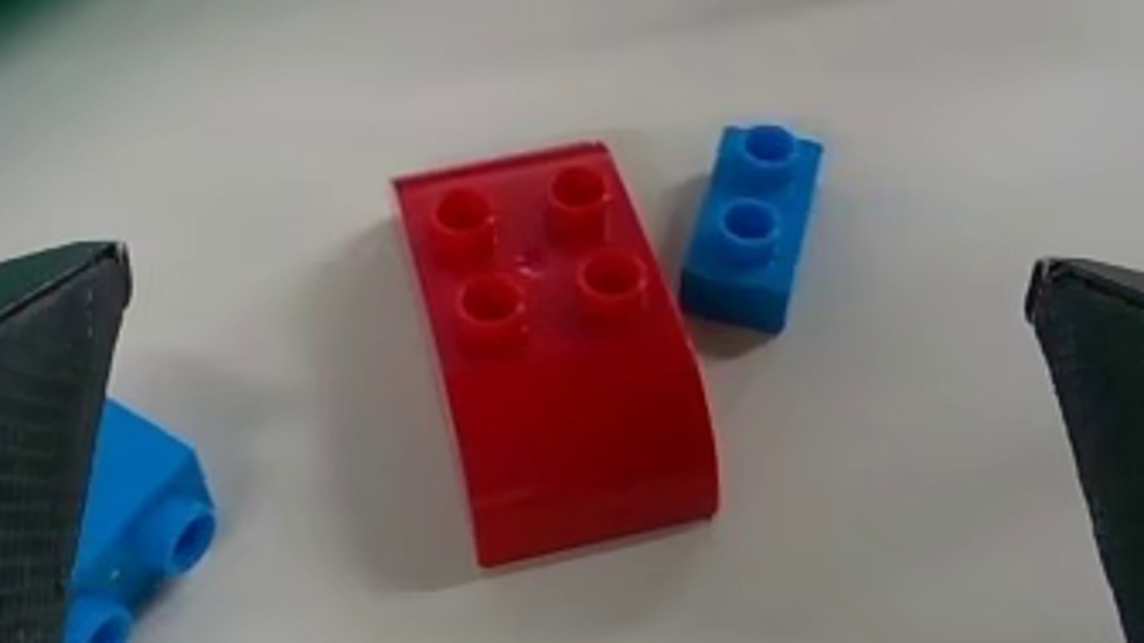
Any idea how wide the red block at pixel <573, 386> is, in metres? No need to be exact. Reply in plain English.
Side to side, the width of the red block at pixel <573, 386> is about 0.03 m.

